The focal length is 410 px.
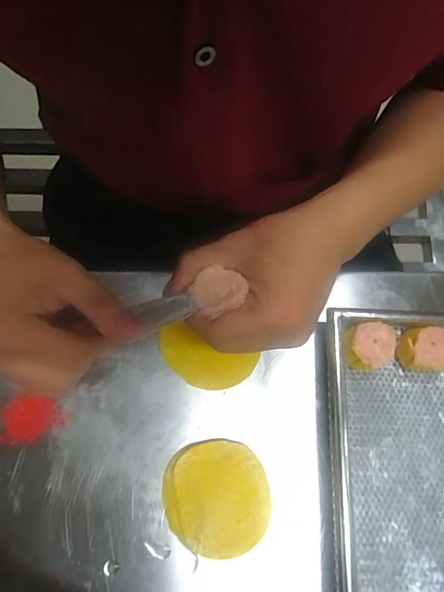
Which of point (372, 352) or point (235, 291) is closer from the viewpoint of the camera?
point (235, 291)

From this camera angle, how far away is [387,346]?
318mm

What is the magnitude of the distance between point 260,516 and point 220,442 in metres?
0.059

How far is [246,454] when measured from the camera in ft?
1.047

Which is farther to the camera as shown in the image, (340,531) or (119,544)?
(119,544)

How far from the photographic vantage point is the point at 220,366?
0.333 meters

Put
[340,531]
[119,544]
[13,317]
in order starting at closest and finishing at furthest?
1. [13,317]
2. [340,531]
3. [119,544]

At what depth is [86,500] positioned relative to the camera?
32.1 cm

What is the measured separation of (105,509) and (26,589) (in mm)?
73

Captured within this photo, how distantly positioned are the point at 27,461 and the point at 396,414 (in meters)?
0.297

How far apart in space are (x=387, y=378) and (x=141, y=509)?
225 mm

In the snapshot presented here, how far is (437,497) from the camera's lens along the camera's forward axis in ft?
1.033

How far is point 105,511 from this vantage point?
1.056 ft

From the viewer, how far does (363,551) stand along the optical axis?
0.294 metres

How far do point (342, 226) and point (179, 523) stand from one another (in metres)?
0.243

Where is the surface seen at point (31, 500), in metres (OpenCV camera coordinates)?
(-0.149, 0.159, 0.323)

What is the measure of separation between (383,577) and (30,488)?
27.0 cm

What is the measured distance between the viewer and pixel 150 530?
0.325m

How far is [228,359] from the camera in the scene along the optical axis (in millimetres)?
334

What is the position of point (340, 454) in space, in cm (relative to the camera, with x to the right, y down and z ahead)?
(8.7, 11.6, 30.3)

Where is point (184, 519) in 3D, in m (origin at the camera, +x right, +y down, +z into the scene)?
(-0.028, 0.165, 0.306)

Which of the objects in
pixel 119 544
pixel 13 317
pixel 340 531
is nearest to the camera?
pixel 13 317

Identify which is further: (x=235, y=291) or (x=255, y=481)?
(x=255, y=481)
